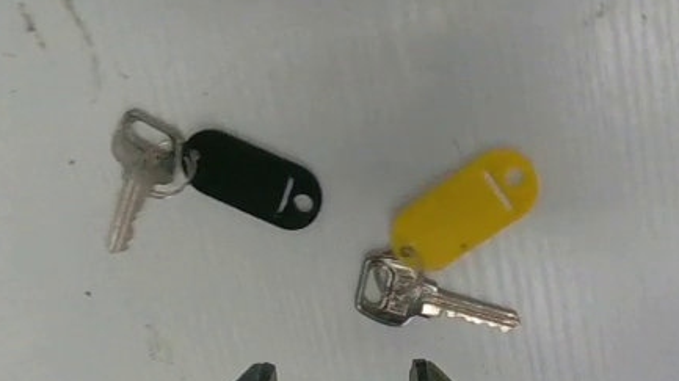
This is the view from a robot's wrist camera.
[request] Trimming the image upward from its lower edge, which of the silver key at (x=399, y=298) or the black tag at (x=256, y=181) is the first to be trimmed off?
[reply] the silver key
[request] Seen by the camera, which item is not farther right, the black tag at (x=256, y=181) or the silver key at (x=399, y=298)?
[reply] the black tag
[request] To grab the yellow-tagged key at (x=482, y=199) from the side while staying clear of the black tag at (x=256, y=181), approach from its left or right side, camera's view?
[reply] right
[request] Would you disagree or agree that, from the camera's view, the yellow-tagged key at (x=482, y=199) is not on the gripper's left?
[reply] agree
